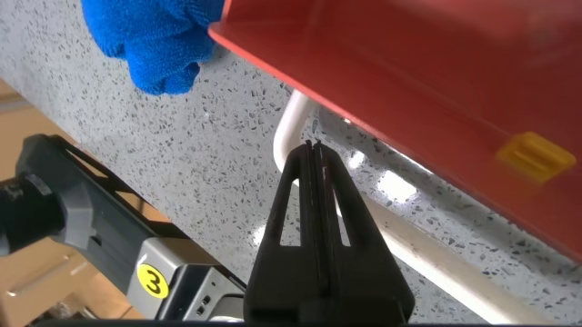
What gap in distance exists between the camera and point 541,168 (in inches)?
3.34

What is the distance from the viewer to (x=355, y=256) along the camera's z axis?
7.7 centimetres

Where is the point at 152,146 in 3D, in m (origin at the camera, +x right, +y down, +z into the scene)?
(-0.107, -0.016, 0.230)

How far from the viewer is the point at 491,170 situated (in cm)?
8.4

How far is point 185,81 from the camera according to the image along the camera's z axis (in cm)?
14.2

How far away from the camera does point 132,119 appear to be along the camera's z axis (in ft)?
0.748

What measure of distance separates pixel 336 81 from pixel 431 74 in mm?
56

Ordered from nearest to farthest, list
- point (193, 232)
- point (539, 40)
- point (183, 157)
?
1. point (539, 40)
2. point (183, 157)
3. point (193, 232)

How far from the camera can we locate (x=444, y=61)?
4.66 inches

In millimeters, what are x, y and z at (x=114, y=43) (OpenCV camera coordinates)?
(-70, -50, 118)

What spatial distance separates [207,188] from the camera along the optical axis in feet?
0.720

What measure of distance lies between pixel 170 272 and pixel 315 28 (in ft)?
1.029

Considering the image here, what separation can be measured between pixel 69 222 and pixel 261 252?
407 millimetres

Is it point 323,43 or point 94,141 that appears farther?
point 94,141

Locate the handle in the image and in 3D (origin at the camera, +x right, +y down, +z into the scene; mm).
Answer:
(291, 127), at (1, -17, 126)

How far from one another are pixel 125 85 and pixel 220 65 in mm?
93

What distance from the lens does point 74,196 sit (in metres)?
0.363

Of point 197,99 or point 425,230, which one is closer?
point 425,230
